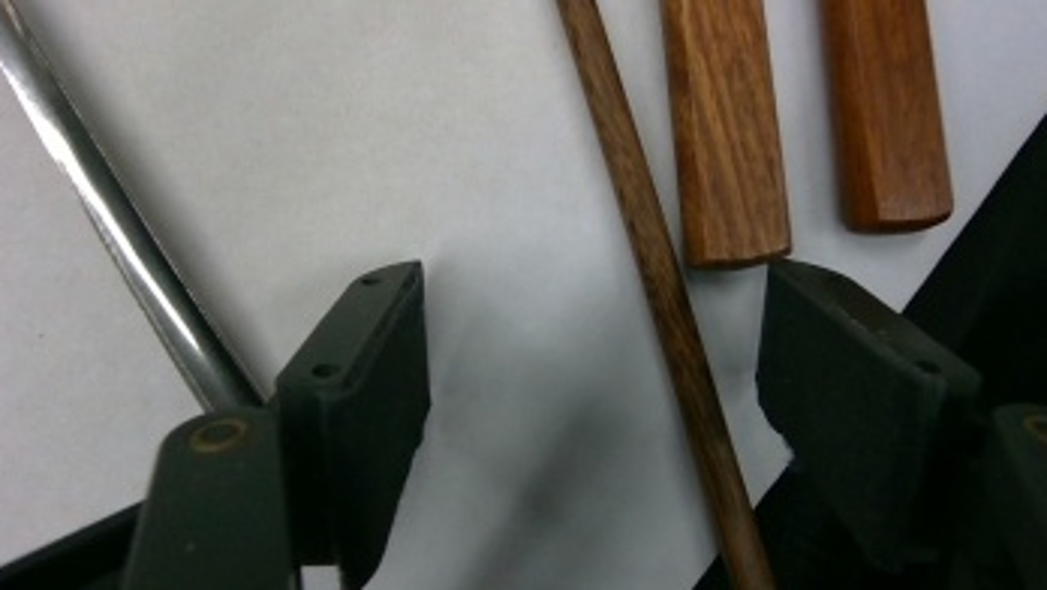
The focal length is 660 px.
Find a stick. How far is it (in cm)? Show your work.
Position in the image: (738, 236)
Opposite edges: (671, 86), (767, 77)
Size in pixels = sqrt((767 - 671)**2 + (86 - 77)**2) = 96 px
True size ~ 1.5 cm
Distance = focal length * true size / size in pixels = 660 * 1.5 / 96 = 10.3 cm
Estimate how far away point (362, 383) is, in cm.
6.7
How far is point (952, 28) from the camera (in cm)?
11.3
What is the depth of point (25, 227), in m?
0.106
